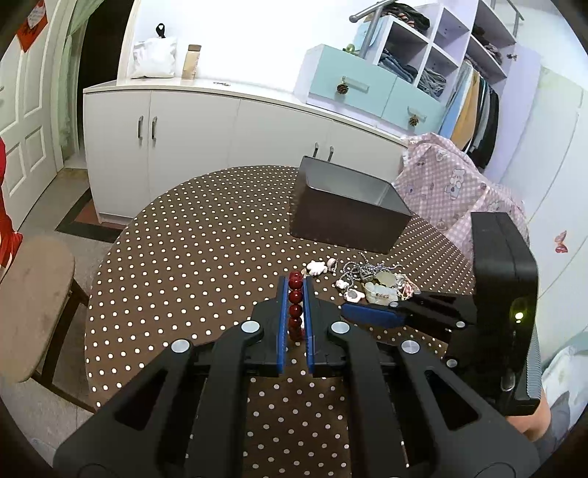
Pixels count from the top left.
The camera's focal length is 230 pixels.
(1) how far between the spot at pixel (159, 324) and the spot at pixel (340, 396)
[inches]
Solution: 5.7
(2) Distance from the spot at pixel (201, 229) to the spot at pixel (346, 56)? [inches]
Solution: 35.9
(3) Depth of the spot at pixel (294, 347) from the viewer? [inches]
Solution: 6.2
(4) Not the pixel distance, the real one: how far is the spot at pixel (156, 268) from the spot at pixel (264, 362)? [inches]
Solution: 6.2
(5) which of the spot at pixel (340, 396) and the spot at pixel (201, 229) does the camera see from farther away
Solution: spot at pixel (201, 229)
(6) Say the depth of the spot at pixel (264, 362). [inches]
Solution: 2.4
